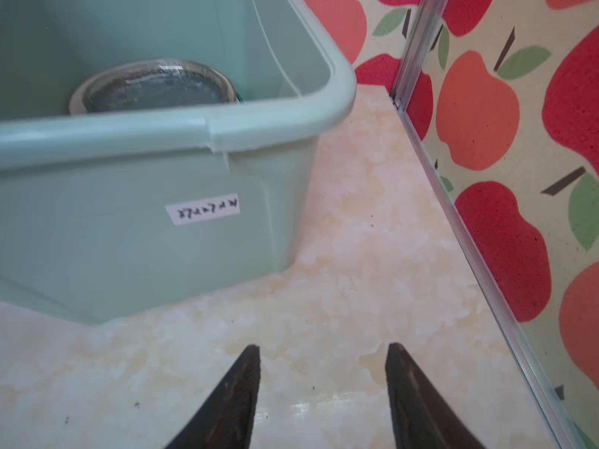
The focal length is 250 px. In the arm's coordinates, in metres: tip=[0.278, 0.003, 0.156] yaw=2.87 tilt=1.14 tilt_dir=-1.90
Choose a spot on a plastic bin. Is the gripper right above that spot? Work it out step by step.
Plastic bin: pixel (76, 247)
Where the gripper would land: (300, 395)
Gap right in the image ≈ -0.129 m
Gap up in the image ≈ 0.053 m
Image right, in the arm's axes = (cos(yaw), sin(yaw)) = (cos(2.87), sin(2.87)) = (-0.963, 0.268)
Image up, in the arm's axes = (-sin(yaw), cos(yaw)) = (-0.268, -0.963)
Move = gap right × image right + gap up × image up = -0.129 × (-0.963, 0.268) + 0.053 × (-0.268, -0.963) = (0.110, -0.086) m
New position = tip + move = (0.278, 0.003) + (0.110, -0.086) = (0.388, -0.083) m
Length of the move = √(0.110² + (-0.086)²) = 0.140 m
Lined up (within 0.02 m)? 0.140 ≥ 0.02, so no
